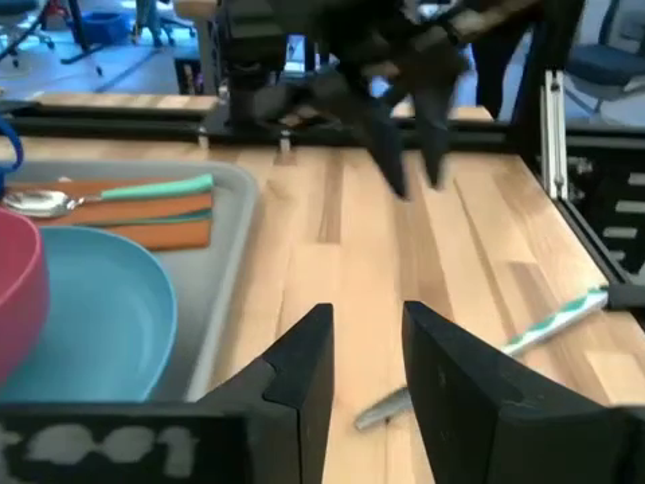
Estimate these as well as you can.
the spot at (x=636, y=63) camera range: 263 centimeters.
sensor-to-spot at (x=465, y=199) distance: 48 centimeters.
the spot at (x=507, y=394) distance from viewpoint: 6 centimeters.
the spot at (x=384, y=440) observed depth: 25 centimeters.
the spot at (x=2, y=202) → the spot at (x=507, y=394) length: 51 centimeters.
